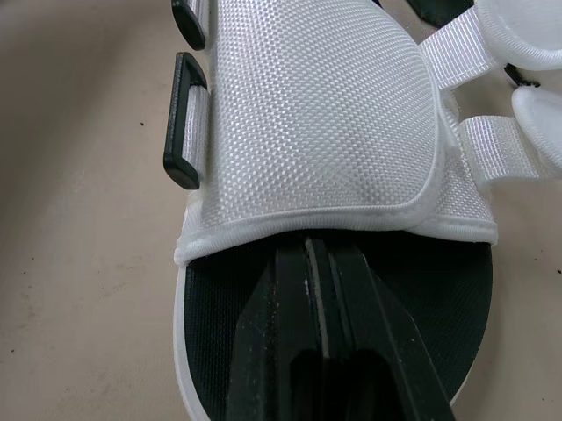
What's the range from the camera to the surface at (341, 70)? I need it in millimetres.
I'd say 103 millimetres.
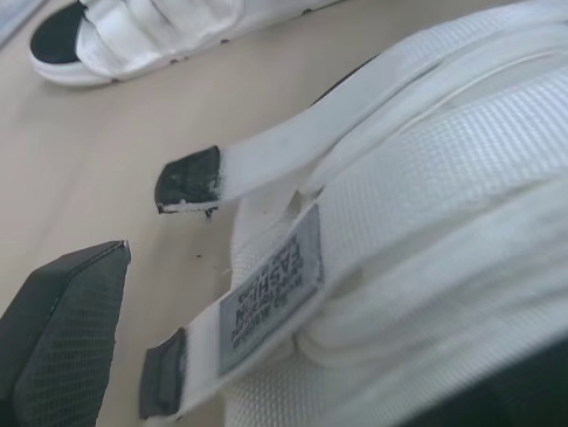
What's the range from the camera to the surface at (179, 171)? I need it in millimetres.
I'd say 121 millimetres.
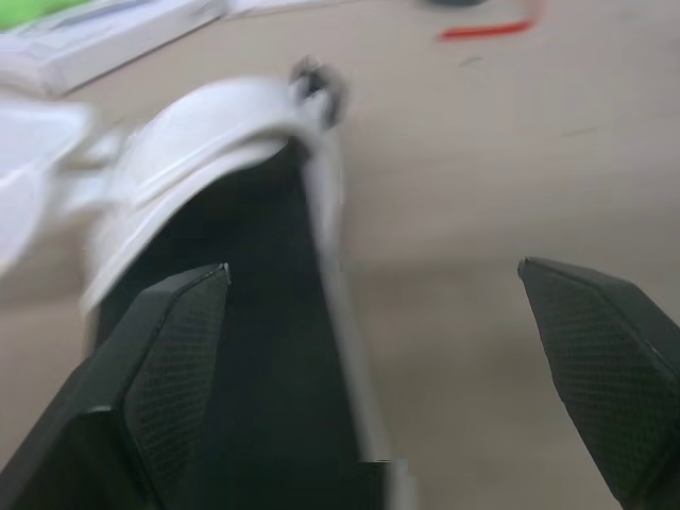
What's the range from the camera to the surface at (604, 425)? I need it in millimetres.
I'd say 71 millimetres.
